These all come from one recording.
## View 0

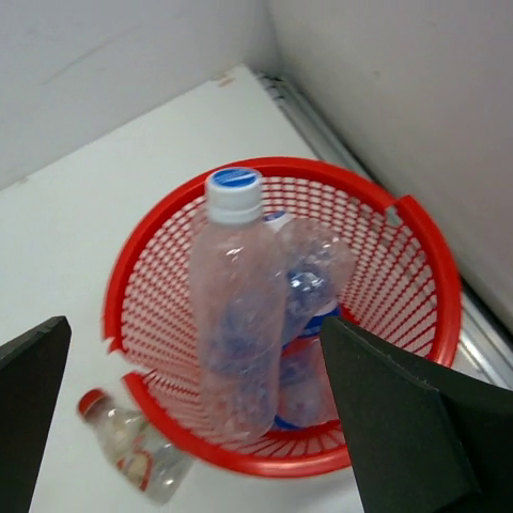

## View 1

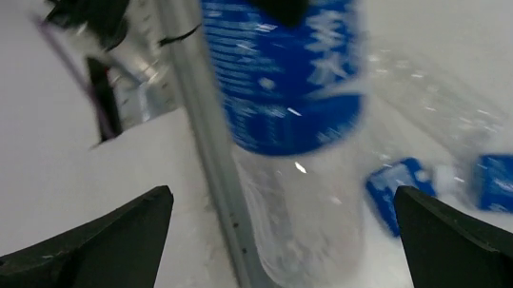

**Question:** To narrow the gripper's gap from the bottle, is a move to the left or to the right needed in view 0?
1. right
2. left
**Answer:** 2.

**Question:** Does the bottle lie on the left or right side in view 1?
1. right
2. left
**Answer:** 1.

